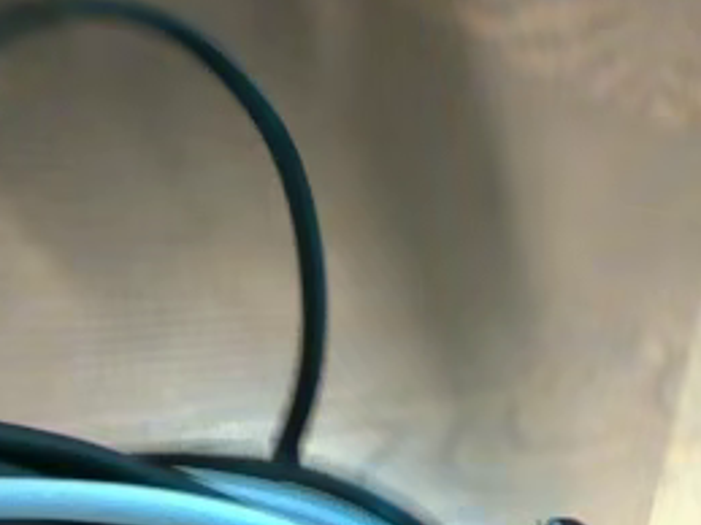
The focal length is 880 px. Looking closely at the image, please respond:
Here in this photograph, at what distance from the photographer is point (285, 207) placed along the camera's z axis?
0.31 metres

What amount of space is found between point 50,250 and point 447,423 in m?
0.28

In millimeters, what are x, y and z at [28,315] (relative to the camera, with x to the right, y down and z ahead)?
(-86, 14, 226)

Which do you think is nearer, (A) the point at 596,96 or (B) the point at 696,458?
(A) the point at 596,96

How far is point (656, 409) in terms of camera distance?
32.45 inches

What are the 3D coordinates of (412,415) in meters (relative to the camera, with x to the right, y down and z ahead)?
(0.028, 0.073, 0.424)

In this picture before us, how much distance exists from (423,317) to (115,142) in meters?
0.21

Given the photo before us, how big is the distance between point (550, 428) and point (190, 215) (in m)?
0.39

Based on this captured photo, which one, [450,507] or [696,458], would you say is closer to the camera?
[450,507]

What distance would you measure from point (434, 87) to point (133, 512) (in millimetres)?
319

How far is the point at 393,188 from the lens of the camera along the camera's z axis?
1.198 feet

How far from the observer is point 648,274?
27.73 inches

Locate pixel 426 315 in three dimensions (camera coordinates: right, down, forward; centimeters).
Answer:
(3.4, 2.4, 41.5)

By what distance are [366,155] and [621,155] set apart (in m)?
0.30

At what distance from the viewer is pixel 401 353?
40.3 centimetres

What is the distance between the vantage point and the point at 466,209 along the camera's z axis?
42.6cm

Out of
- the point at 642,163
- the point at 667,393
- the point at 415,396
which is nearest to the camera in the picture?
the point at 415,396

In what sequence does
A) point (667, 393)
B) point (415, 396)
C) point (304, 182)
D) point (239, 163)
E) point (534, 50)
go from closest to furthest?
1. point (239, 163)
2. point (304, 182)
3. point (415, 396)
4. point (534, 50)
5. point (667, 393)

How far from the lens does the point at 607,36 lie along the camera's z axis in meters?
0.53

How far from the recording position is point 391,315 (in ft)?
1.27

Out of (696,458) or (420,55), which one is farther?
(696,458)

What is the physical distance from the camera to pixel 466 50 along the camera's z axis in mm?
392

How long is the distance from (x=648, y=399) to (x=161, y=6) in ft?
2.15
